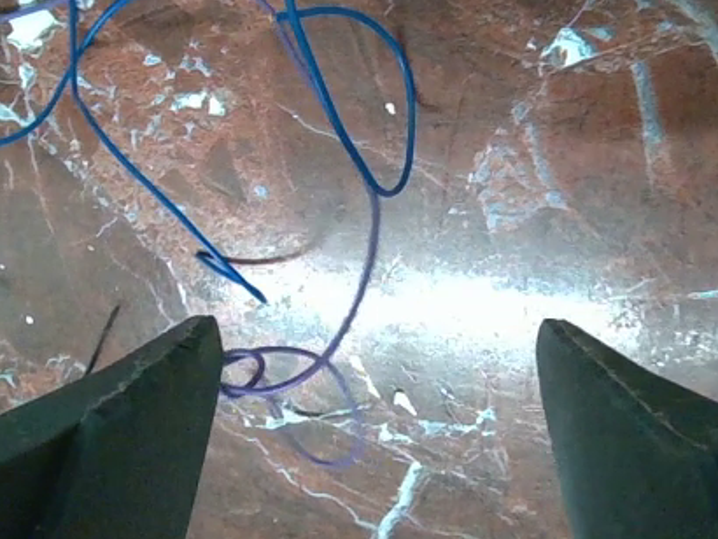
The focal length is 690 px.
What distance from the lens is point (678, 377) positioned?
202 mm

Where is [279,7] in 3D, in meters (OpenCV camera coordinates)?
(-0.023, -0.075, 0.194)

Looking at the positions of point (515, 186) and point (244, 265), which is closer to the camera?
point (515, 186)

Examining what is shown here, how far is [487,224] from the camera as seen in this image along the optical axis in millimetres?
201

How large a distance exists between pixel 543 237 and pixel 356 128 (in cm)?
6.3

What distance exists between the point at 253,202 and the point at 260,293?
3.4 cm

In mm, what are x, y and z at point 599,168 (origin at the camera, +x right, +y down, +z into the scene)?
(65, -27, 183)

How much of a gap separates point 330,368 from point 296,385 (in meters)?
0.017

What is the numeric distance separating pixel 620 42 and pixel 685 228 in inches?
2.09

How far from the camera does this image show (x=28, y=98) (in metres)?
0.237

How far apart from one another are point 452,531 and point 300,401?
0.076 metres

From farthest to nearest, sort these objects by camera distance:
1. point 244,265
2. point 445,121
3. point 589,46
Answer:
point 244,265 → point 445,121 → point 589,46

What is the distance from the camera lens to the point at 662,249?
187 mm

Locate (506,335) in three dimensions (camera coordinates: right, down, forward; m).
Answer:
(0.047, 0.021, 0.216)

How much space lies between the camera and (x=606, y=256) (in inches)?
7.61

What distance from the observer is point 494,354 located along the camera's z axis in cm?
22.0

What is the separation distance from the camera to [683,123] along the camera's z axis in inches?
6.73

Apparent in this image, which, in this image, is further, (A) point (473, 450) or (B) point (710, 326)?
(A) point (473, 450)

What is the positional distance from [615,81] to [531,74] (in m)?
0.021

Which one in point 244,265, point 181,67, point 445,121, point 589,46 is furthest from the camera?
point 244,265

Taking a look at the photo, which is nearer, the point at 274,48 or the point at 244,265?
the point at 274,48

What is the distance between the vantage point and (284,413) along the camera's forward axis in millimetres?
263

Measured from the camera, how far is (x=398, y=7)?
182 mm
